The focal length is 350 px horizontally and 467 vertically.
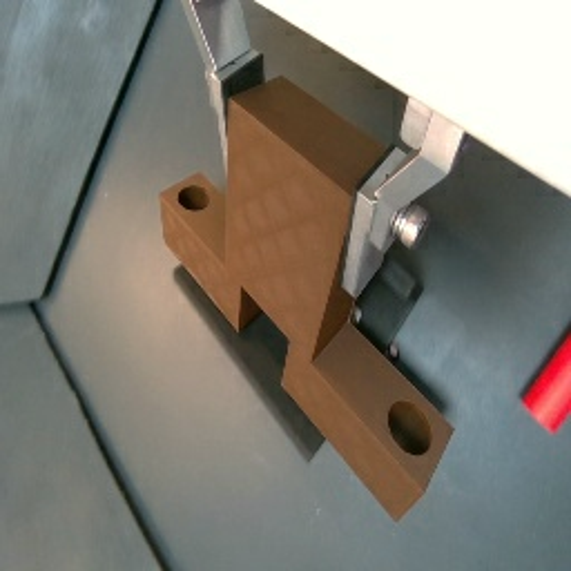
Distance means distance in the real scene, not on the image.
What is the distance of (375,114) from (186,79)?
0.152 metres

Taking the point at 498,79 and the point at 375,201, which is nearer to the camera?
the point at 498,79

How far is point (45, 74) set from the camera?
11.02 inches

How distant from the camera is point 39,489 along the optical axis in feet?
0.890

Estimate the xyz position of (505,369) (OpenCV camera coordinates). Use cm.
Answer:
(11.3, 3.2, 17.2)

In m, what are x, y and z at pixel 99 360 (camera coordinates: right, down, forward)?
(-0.158, 0.050, 0.304)

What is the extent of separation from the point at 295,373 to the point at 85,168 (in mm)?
250

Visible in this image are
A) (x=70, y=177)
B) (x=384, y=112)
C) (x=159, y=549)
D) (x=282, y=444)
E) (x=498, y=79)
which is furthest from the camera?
(x=70, y=177)

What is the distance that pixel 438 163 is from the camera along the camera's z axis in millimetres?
90

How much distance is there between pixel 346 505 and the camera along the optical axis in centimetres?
20.5

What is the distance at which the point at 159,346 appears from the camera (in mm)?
273

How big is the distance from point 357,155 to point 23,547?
1.013ft

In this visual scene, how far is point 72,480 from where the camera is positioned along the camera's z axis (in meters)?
0.276

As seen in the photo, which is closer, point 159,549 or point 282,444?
point 282,444

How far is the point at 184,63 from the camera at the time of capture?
27.1cm

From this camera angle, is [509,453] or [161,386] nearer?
[509,453]

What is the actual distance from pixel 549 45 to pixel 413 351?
0.489ft

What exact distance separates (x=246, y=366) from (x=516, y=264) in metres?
0.144

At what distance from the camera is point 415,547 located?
0.187m

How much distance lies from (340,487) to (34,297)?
30.8 cm

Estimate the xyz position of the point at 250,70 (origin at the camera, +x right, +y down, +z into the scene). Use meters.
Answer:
(-0.011, -0.063, 0.135)

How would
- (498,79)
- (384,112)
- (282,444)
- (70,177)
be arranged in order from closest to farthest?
(498,79)
(384,112)
(282,444)
(70,177)

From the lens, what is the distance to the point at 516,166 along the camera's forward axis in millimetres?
173
